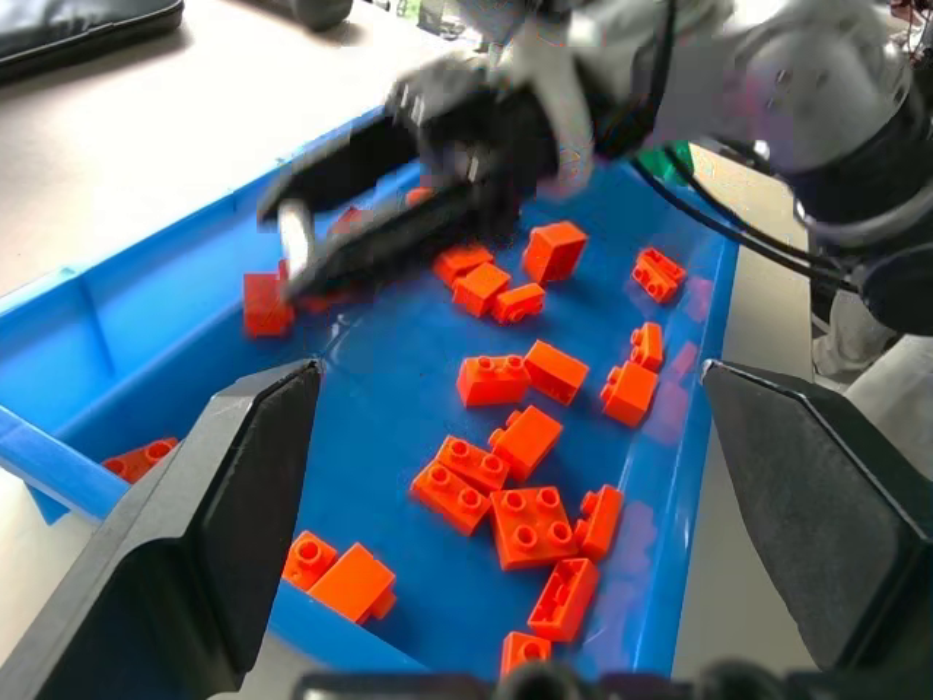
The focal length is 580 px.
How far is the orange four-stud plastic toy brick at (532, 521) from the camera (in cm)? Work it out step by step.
Real span ≈ 2.9 cm
Edges: (527, 489), (539, 564)
Span in pixels = √((539 - 527)² + (564 - 489)²) = 76 px
Distance from the camera = focal length × real span / span in pixels = 580 × 2.9 / 76 = 22.1 cm
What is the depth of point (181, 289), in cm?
23.8
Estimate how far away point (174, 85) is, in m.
0.449
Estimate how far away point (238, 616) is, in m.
0.068
